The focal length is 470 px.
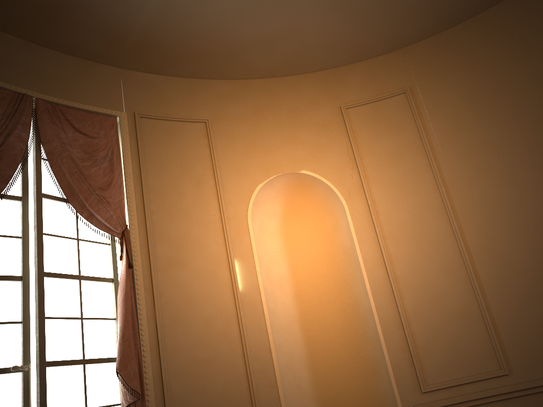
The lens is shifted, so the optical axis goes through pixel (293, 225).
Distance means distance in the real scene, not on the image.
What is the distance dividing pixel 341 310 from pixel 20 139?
3015mm

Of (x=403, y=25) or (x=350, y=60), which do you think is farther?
(x=350, y=60)

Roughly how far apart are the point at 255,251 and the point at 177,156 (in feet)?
3.67

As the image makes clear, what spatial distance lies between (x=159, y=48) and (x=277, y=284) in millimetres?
2402

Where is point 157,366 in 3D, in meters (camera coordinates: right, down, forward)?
(-0.99, 1.04, 3.44)

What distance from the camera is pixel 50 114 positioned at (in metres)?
3.74

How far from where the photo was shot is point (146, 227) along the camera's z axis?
3833 mm

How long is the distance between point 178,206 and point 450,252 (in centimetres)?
242

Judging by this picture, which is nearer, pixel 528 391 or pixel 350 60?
pixel 528 391

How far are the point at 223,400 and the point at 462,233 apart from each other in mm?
2475

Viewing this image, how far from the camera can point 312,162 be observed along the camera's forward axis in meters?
4.58

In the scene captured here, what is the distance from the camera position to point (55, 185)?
3552 millimetres

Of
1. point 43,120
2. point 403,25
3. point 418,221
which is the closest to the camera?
point 43,120

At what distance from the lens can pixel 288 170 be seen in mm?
4521

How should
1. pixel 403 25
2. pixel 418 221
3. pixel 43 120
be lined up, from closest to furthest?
1. pixel 43 120
2. pixel 418 221
3. pixel 403 25

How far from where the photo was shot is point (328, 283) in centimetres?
455

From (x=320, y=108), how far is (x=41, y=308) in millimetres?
3102

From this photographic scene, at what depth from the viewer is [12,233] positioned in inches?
133

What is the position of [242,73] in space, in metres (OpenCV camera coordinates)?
(-0.52, -1.53, 4.75)

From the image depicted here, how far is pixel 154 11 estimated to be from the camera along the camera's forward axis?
383 centimetres

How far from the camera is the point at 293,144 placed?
4.64 m

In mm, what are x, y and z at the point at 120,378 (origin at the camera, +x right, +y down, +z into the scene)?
(-1209, 1072, 3295)

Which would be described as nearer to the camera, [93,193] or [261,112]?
[93,193]
